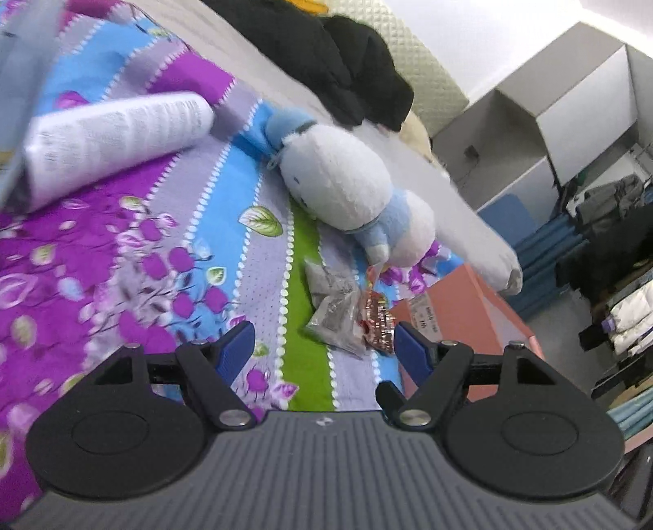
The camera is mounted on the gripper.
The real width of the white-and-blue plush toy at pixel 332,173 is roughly 10 cm.
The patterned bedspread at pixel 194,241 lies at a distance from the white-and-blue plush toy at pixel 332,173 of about 15 cm.
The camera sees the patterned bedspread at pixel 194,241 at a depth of 22 cm.
